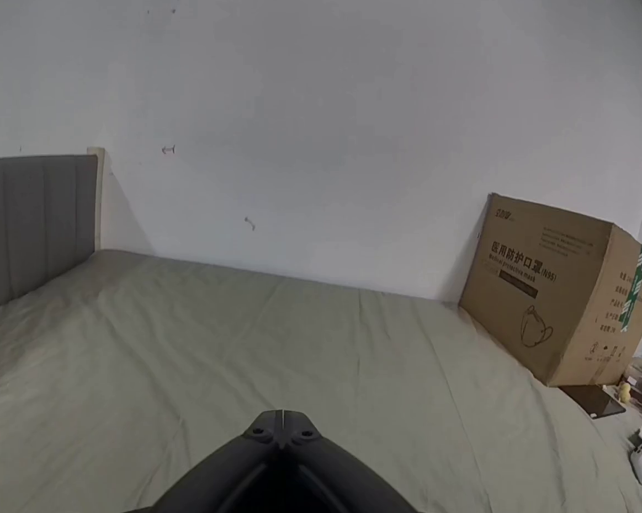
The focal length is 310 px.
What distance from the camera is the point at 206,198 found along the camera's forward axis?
1.054m

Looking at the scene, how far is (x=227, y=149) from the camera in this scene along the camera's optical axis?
1.021 metres

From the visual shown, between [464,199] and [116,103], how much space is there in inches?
54.55

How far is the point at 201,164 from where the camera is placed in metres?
1.020

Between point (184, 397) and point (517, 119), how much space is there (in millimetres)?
1505

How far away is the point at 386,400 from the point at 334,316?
1.187ft

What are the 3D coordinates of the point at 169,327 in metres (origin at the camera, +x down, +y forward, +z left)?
(0.154, 0.623, 0.331)

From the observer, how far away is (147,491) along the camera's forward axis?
0.847ft

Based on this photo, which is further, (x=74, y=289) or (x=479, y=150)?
(x=479, y=150)

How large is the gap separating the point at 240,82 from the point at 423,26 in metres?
0.734

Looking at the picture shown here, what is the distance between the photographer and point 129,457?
0.294 m

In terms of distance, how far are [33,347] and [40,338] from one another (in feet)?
0.113

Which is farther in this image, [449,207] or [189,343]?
[449,207]

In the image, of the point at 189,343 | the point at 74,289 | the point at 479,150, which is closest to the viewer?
the point at 189,343

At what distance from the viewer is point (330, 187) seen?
1.107 m

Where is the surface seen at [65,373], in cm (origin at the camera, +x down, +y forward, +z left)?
(19.3, 38.5, 42.7)

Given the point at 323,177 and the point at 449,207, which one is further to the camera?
the point at 449,207

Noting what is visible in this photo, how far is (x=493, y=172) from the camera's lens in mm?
1169

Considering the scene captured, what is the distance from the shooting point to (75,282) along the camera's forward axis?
0.700 metres

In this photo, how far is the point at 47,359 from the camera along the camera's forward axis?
15.45 inches

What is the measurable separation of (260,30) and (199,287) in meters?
0.908

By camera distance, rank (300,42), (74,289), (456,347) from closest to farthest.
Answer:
(74,289)
(456,347)
(300,42)

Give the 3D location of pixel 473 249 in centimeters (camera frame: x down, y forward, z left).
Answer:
(-3.9, 125.4, -65.5)
